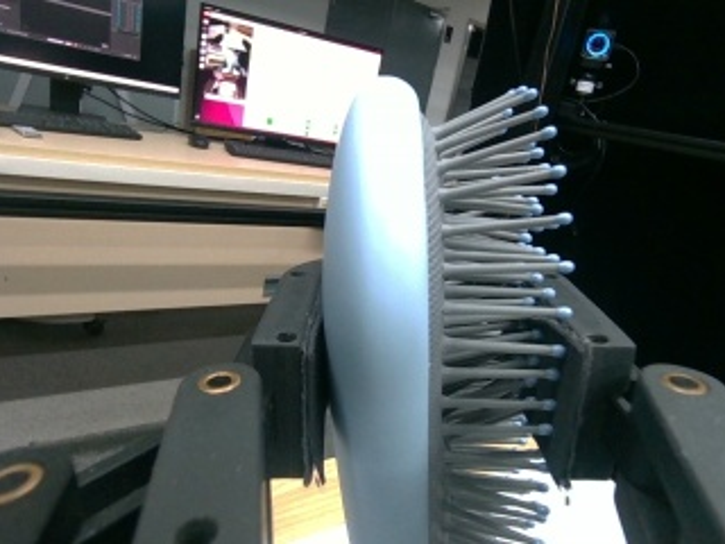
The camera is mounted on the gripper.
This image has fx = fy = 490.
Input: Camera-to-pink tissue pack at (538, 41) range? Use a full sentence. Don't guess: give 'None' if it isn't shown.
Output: None
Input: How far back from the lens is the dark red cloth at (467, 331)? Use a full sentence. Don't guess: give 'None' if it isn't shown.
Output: None
Input: Range to the point at (198, 51)? Use a full sentence.
Output: The range from the camera to the point at (198, 51) is 1.46 m.
Input: At what distance from the camera does the hairbrush at (386, 329) appear? Use a full sentence. Don't guess: give 'None' if it isn't shown.
Output: Looking through the camera, the hairbrush at (386, 329) is about 0.08 m away.
